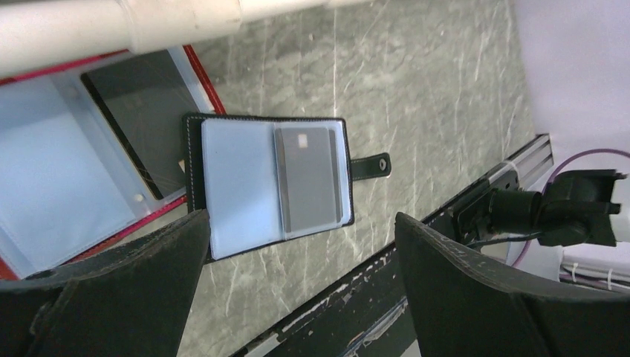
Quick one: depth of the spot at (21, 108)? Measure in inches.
Roughly 6.6 inches from the viewpoint.

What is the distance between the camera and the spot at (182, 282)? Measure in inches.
The spot at (182, 282) sits about 4.6 inches away.

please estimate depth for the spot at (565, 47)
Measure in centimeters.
Approximately 57.2 centimeters.

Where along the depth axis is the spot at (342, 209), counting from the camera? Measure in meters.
0.302 meters, roughly.

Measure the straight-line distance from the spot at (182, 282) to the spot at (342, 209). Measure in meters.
roughly 0.200 meters

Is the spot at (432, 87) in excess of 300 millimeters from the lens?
yes

